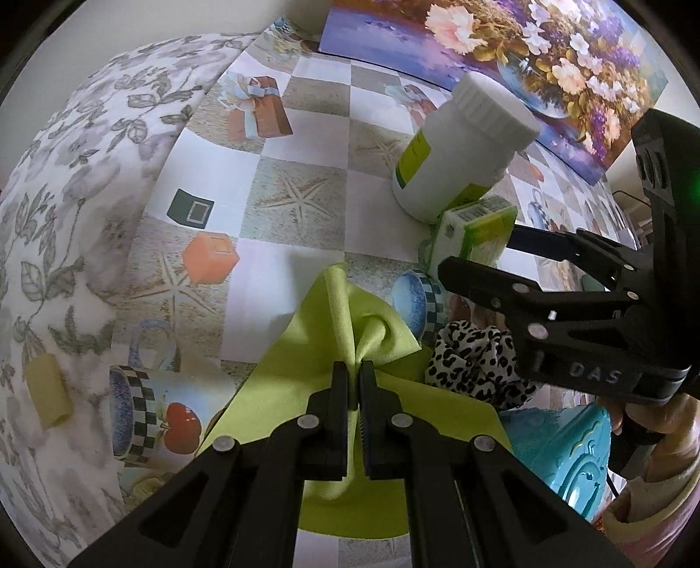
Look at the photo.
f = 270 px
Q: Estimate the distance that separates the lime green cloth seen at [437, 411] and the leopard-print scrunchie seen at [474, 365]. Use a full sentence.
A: The real-world distance between the lime green cloth seen at [437, 411] and the leopard-print scrunchie seen at [474, 365] is approximately 3.5 cm.
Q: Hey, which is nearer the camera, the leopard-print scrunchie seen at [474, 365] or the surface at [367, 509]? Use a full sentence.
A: Depth-wise, of the leopard-print scrunchie seen at [474, 365] and the surface at [367, 509], the nearer is the surface at [367, 509].
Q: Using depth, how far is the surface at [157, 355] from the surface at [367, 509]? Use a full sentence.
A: The surface at [367, 509] lies at a distance from the surface at [157, 355] of about 12.4 cm.
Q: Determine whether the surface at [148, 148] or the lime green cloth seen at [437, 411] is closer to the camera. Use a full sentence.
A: The nearer to the camera, of the surface at [148, 148] and the lime green cloth seen at [437, 411], is the lime green cloth seen at [437, 411].
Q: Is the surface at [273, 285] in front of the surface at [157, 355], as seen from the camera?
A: no
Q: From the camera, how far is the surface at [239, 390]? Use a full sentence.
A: The depth at the surface at [239, 390] is 11.5 cm.
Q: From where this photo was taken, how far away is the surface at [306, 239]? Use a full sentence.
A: The depth of the surface at [306, 239] is 15.1 cm.
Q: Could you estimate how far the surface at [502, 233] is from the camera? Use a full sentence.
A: As far as I can tell, the surface at [502, 233] is 14.5 cm from the camera.
